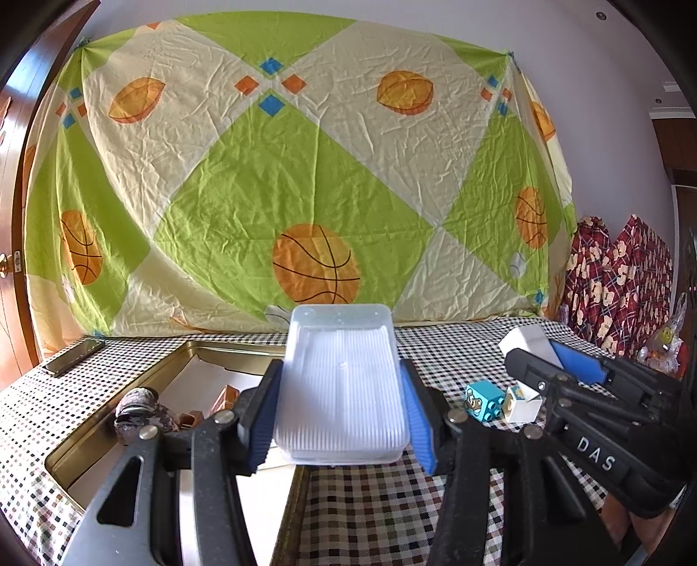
the point at [399, 165] distance to camera: 45.0 cm
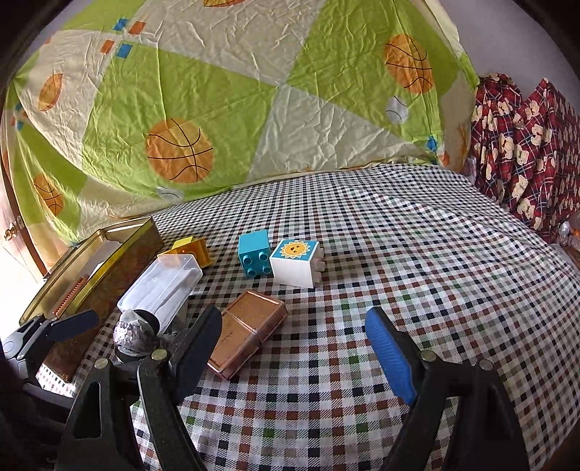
the point at [407, 237] distance to camera: 23.7 cm
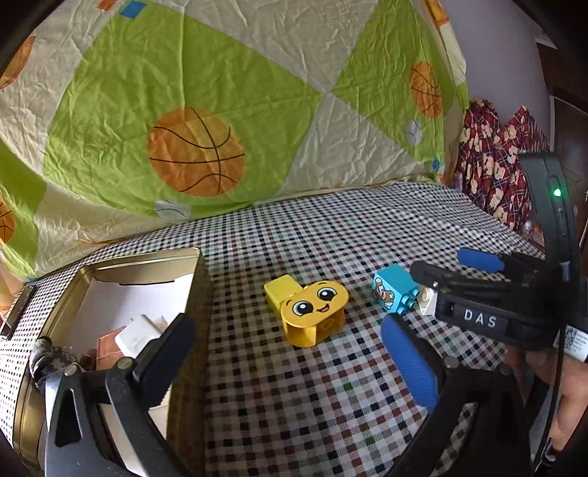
the point at [266, 419] distance to camera: 12.9 cm
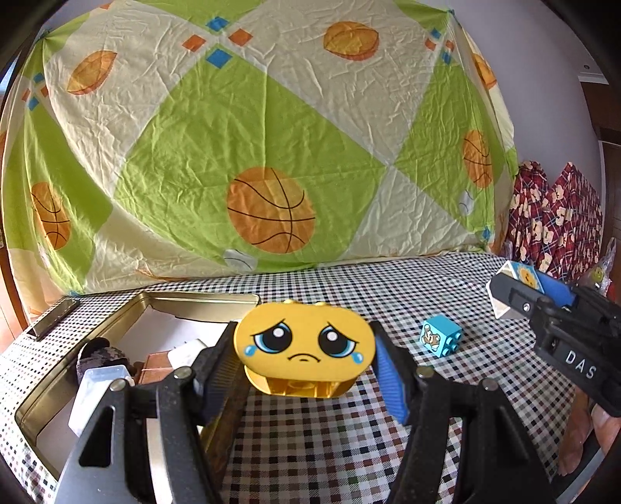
the point at [167, 368] distance to camera: 19.2 cm
